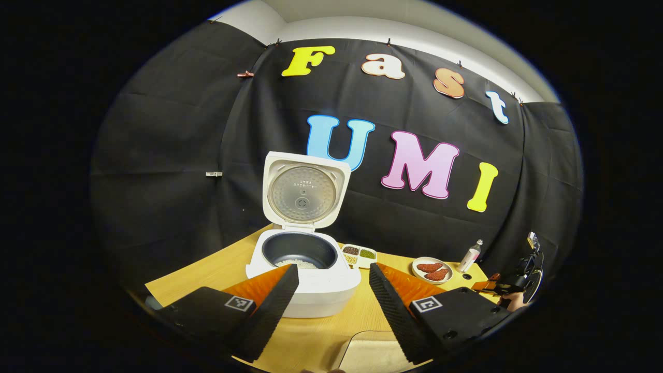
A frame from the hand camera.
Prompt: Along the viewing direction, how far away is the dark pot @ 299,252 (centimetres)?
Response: 49.5 cm

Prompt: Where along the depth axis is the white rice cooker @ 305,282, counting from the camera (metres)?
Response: 0.251 m

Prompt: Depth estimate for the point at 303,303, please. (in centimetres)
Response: 24.0 cm

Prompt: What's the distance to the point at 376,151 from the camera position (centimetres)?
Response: 68.7 cm

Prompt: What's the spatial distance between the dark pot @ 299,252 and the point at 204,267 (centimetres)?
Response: 34.6 cm

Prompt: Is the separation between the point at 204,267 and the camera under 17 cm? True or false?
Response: False

